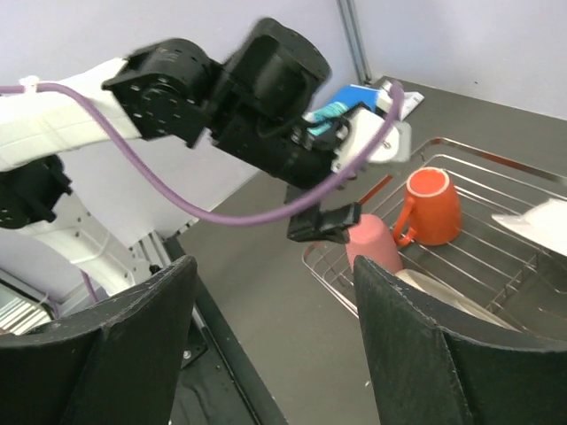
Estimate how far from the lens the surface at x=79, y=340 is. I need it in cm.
6.4 cm
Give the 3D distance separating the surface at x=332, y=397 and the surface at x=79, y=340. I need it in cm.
48.6 cm
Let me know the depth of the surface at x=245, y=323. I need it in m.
0.611 m
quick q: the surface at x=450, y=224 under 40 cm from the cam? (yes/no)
no
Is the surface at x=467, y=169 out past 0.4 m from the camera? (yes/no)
yes
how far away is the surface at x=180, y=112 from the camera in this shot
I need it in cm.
28.0 cm
